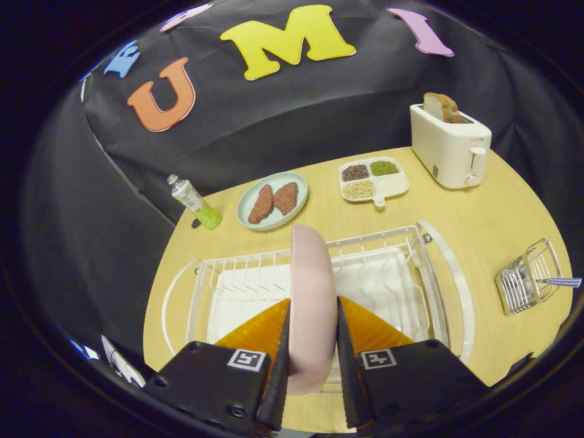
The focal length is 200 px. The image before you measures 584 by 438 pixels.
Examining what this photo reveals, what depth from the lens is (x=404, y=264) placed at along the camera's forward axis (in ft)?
0.90

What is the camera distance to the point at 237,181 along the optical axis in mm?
745

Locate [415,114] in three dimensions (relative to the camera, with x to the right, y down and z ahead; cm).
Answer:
(28.3, -29.5, 33.4)

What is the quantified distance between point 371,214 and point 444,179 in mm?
196

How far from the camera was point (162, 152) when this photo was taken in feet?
2.01

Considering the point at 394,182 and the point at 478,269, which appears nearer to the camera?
the point at 478,269

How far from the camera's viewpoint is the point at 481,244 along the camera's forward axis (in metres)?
0.23

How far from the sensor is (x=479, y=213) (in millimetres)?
271

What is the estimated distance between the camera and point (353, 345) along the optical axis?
0.07 m

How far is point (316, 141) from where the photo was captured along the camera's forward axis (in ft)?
1.99

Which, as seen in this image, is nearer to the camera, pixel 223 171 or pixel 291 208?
pixel 291 208

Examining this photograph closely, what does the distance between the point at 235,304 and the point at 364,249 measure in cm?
27.5

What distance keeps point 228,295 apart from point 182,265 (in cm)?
23.9

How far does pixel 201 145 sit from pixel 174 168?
0.582 ft

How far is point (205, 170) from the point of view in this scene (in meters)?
0.70

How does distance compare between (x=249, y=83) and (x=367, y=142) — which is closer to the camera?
(x=249, y=83)

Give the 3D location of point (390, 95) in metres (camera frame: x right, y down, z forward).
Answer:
(0.291, -0.455, 0.438)
